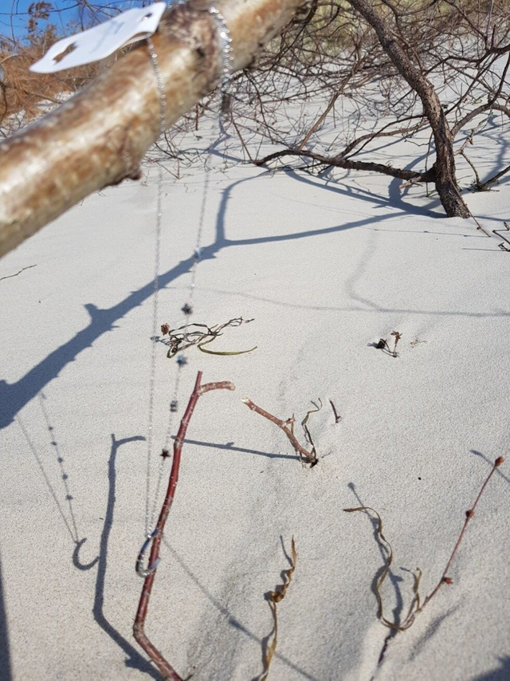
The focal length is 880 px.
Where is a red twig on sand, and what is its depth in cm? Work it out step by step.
Location: (284, 429)
Edge pixels: (243, 397), (316, 461)
Apparent span = √((316 − 243)² + (461 − 397)²) = 97 px
Actual span ≈ 6.9 cm
Distance = focal length × actual span / apparent span = 880 × 6.9 / 97 = 62.6 cm
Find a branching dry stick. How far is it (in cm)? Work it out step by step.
Location: (444, 577)
Edge pixels: (380, 660), (500, 456)
Apparent span = √((500 − 380)² + (660 − 456)²) = 237 px
Actual span ≈ 14.1 cm
Distance = focal length × actual span / apparent span = 880 × 14.1 / 237 = 52.4 cm
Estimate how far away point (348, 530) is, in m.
0.59
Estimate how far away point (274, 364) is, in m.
0.79
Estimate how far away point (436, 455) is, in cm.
64.1
